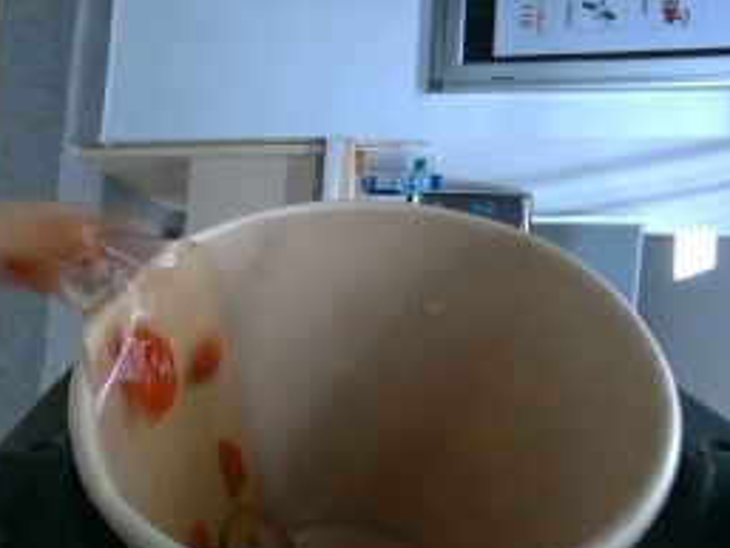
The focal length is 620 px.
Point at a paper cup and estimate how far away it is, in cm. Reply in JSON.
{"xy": [430, 407], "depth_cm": 12.8}
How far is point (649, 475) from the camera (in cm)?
6.6
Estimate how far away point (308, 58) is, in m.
1.46
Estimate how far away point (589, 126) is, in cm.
130.6
